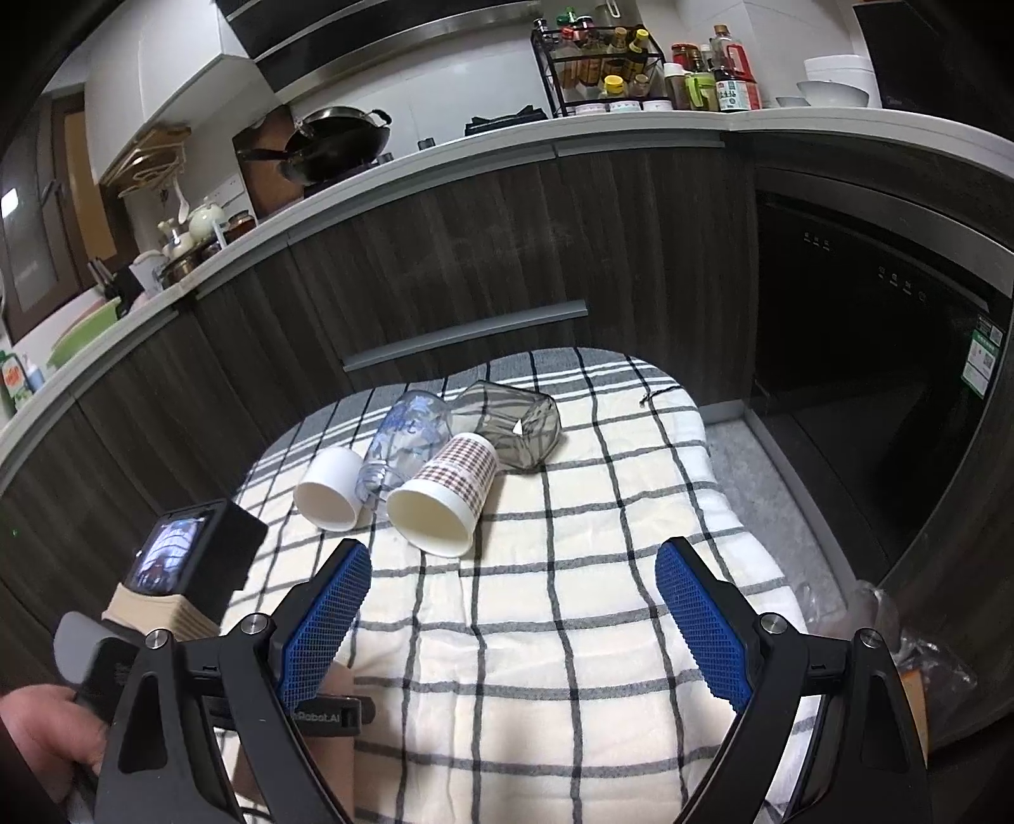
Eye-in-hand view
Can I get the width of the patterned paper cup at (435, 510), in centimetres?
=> 5.9 centimetres
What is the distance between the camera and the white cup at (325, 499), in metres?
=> 0.332 metres
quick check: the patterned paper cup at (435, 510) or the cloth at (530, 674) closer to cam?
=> the cloth
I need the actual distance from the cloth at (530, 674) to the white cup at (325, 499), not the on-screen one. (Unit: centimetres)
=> 23.8 centimetres
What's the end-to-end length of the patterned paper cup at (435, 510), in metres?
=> 0.104 metres
